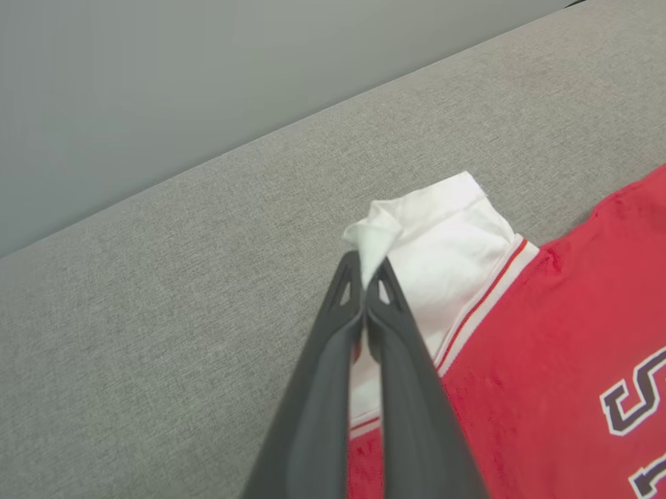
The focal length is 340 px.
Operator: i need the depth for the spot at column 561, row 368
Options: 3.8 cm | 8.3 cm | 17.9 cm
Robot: 17.9 cm
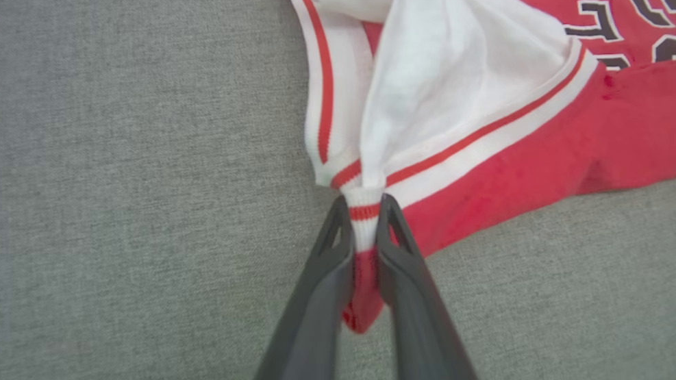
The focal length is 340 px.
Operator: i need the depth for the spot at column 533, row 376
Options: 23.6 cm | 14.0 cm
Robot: 14.0 cm
